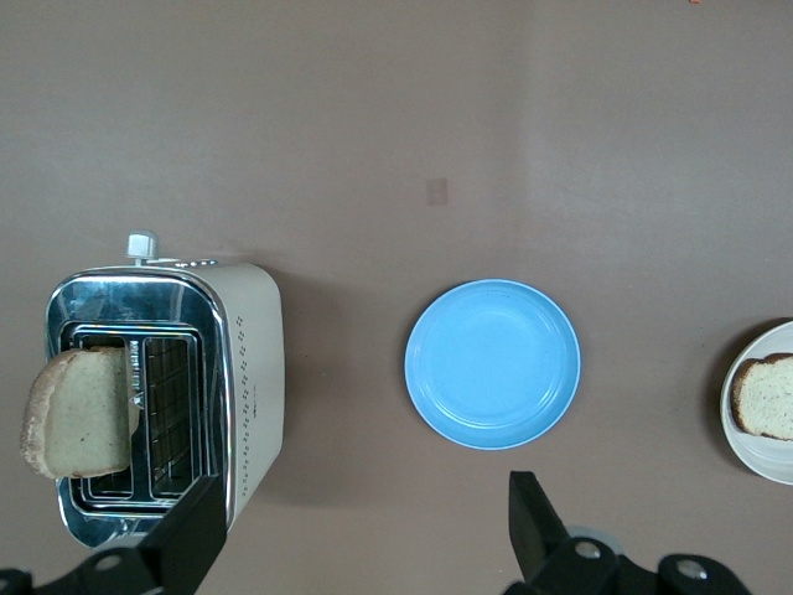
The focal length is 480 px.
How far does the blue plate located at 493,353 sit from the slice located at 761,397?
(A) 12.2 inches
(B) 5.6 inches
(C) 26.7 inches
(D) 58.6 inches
A
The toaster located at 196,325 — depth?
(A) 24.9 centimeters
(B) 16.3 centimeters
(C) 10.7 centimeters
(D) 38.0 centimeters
D
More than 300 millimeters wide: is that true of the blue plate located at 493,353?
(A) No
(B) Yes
A
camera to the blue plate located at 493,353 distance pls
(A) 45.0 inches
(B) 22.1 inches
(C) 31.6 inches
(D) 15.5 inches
B
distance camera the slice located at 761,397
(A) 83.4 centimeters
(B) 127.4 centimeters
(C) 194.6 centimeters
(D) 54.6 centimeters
D
